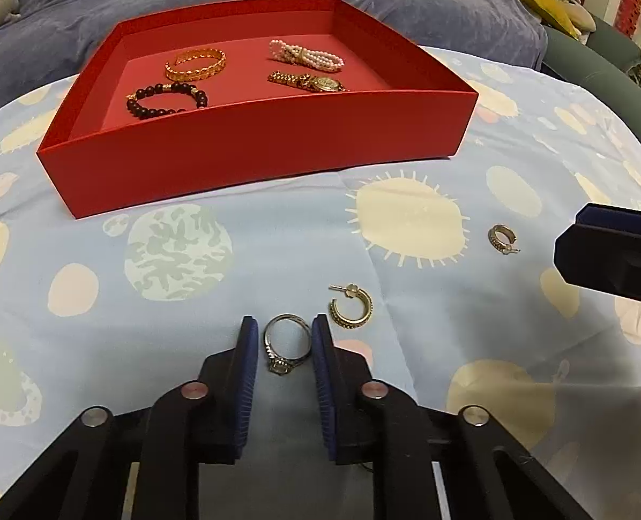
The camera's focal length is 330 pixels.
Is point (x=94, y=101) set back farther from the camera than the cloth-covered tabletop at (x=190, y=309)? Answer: yes
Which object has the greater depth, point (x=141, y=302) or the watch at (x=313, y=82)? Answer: The watch at (x=313, y=82).
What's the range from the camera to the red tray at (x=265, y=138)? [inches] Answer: It's roughly 5.8 in from the lens.
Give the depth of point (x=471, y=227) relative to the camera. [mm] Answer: I'd estimate 172 mm.
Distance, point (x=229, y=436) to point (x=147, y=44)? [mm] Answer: Approximately 363 mm.
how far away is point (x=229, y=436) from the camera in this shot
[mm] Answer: That's 67 mm.
